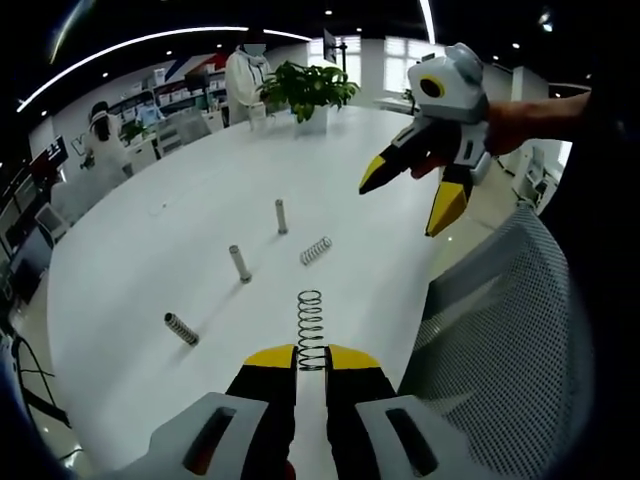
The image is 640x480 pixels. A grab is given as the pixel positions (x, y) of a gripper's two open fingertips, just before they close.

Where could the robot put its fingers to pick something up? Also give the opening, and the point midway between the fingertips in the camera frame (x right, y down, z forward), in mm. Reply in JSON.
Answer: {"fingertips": [[287, 332], [333, 328]], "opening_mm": 50, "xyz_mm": [-5, 88, 218]}

